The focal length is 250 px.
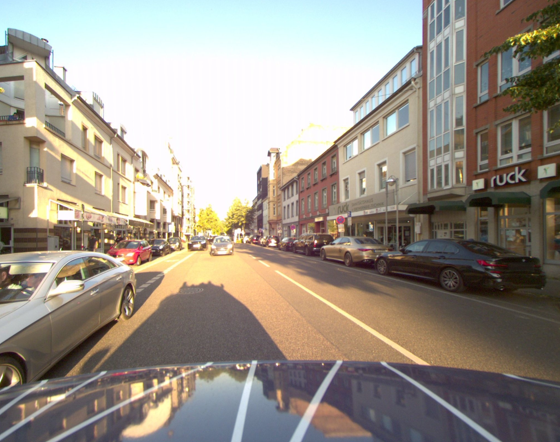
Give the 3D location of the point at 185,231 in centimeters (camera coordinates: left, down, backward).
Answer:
(2369, 263, -6028)

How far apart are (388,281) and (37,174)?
17.4 metres

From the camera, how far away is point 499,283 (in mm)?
6267

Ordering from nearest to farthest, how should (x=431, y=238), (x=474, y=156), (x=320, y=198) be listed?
1. (x=474, y=156)
2. (x=431, y=238)
3. (x=320, y=198)

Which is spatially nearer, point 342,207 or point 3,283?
point 3,283

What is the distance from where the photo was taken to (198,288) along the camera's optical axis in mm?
7538

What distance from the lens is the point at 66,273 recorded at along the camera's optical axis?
3024mm

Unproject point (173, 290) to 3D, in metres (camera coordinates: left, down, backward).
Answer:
(3.27, 2.12, -7.23)

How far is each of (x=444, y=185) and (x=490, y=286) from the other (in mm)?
9011

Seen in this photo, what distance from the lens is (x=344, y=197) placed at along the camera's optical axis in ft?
75.2

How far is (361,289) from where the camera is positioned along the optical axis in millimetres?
7507

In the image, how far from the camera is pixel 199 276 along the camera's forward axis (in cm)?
977

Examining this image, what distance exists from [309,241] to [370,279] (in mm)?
9579

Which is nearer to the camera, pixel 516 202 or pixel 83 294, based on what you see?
pixel 83 294

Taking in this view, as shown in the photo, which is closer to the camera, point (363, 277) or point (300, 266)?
point (363, 277)

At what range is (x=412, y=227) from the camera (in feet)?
56.1

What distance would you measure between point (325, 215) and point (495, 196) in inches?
676

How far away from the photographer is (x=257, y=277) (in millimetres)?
9311

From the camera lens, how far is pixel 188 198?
60.8m

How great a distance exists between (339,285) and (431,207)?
668 centimetres

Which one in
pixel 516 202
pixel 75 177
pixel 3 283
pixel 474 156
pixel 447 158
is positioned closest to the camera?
pixel 3 283

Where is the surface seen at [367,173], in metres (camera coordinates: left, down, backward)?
(-6.25, -3.41, -19.38)

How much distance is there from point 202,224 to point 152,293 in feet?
159
